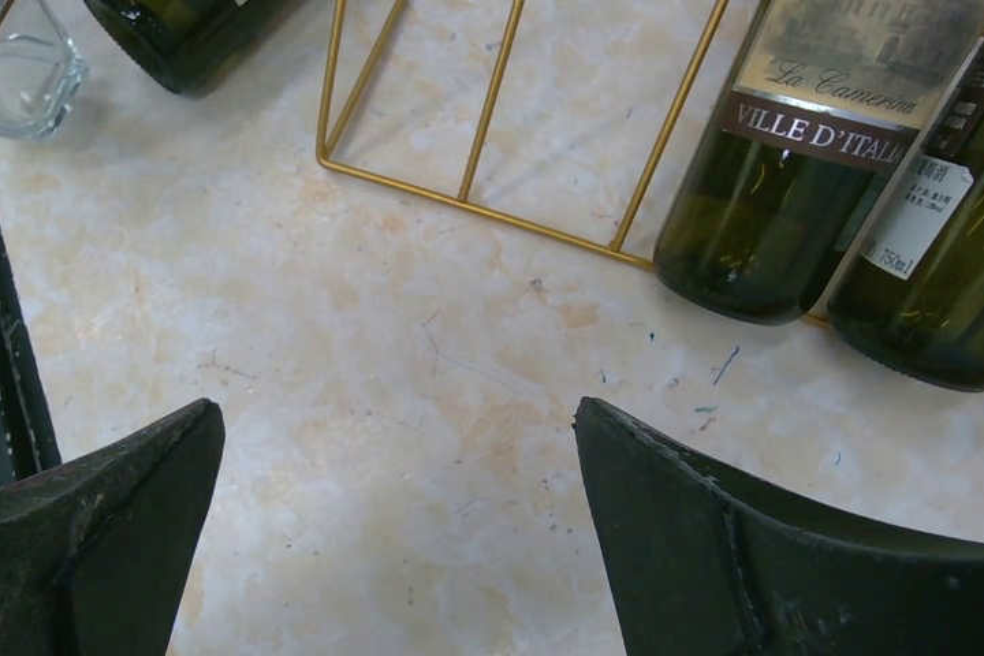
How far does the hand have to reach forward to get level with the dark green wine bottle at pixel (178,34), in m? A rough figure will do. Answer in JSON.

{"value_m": 0.24}

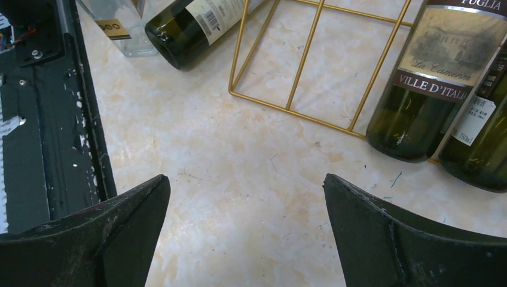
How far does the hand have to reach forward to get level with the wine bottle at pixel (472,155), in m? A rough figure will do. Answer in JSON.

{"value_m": 0.08}

